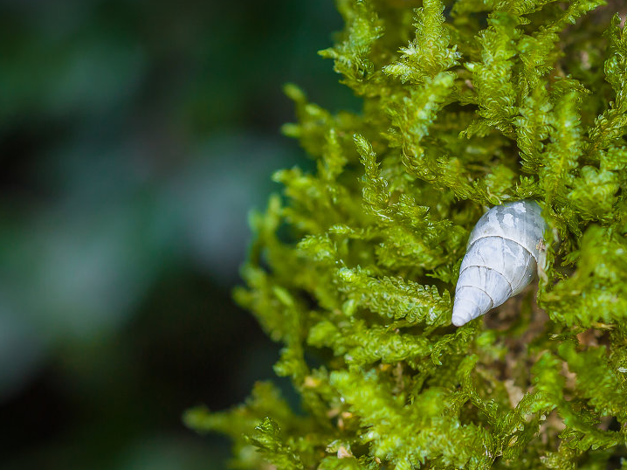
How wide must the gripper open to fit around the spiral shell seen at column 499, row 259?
0.3 in.
